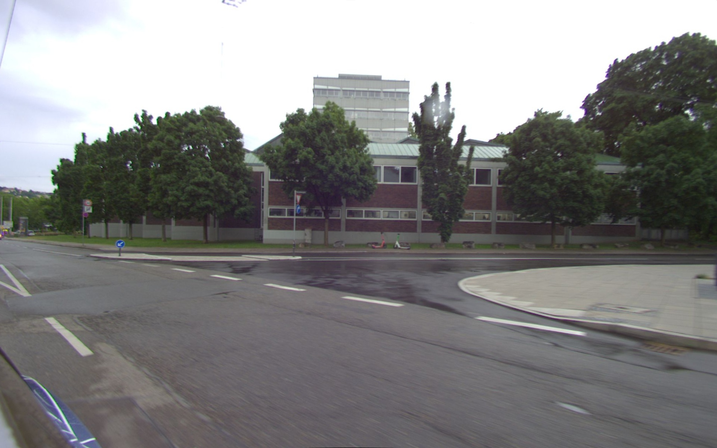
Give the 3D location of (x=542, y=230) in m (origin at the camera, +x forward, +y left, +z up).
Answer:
(35.30, -17.94, -0.71)

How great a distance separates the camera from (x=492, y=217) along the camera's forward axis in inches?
1381

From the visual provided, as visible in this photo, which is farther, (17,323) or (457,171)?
(457,171)

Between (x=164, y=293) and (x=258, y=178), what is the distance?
3134 centimetres

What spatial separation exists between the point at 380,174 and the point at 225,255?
15.5 meters

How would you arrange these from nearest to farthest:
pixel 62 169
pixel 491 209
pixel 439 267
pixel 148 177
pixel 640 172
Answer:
pixel 439 267 → pixel 640 172 → pixel 491 209 → pixel 148 177 → pixel 62 169

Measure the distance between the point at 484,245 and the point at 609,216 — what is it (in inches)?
492

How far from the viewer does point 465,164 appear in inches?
1377

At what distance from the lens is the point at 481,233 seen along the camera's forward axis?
115 ft

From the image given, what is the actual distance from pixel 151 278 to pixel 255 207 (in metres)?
27.0

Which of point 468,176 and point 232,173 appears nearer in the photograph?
point 468,176

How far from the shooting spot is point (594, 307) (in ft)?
25.8

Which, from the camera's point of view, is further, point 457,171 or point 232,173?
point 232,173

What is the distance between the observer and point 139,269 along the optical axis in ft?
58.6

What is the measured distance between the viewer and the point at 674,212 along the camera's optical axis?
30.9 meters

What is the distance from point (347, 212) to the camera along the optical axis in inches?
1354

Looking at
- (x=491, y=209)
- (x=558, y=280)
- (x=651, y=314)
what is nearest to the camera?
(x=651, y=314)

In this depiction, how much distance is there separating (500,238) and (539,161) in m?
8.97

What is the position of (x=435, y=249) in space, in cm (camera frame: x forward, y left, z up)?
(2892, -644, -201)

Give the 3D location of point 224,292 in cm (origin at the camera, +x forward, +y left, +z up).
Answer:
(1090, 374, -198)

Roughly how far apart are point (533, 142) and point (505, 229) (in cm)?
928

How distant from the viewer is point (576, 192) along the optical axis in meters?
27.2

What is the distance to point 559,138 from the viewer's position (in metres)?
28.1
